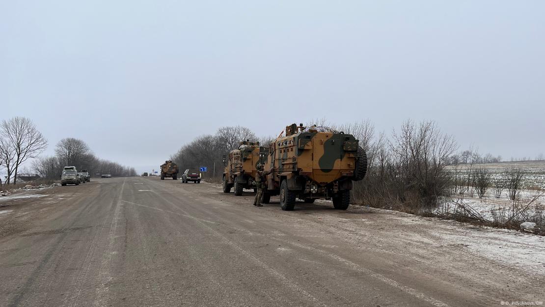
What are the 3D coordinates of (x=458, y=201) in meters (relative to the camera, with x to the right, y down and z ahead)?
(7.72, 2.01, 13.92)

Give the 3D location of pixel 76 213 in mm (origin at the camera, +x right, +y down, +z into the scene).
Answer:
(-7111, 2186, 12188)

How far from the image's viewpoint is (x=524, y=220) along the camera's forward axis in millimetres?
8477

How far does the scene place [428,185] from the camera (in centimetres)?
1425

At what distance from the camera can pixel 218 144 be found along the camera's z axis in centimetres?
7688

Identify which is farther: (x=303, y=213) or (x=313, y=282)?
(x=303, y=213)

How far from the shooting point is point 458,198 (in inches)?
637

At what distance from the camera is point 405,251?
6324 mm

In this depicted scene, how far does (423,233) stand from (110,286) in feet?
22.3

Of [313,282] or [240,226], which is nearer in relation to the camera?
[313,282]

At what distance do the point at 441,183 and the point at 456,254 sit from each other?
30.1 ft

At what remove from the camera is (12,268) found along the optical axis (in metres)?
5.38

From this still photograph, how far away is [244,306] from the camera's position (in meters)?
3.79

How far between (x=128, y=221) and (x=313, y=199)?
8.32 metres

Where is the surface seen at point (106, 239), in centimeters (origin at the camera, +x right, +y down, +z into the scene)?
(-366, 190, 740)

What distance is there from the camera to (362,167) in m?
12.8

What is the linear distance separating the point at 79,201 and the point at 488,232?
1811 cm

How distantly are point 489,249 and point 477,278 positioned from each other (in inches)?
80.5

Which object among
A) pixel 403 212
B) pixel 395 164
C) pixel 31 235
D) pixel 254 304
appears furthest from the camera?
pixel 395 164

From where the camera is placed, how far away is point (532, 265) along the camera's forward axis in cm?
528

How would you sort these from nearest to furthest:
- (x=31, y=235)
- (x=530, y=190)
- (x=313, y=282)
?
(x=313, y=282)
(x=31, y=235)
(x=530, y=190)

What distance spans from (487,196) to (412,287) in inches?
665

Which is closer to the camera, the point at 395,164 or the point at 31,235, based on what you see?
the point at 31,235
